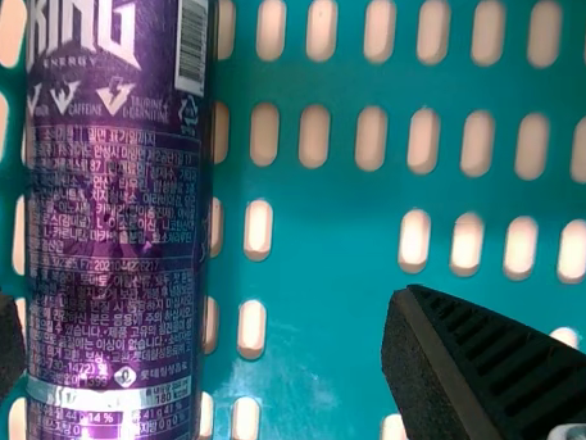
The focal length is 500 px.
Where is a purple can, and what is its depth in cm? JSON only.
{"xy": [119, 26], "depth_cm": 12.8}
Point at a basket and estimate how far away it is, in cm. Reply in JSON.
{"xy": [431, 119], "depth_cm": 17.2}
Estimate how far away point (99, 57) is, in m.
0.129
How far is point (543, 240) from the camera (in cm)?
17.2
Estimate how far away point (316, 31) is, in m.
0.173
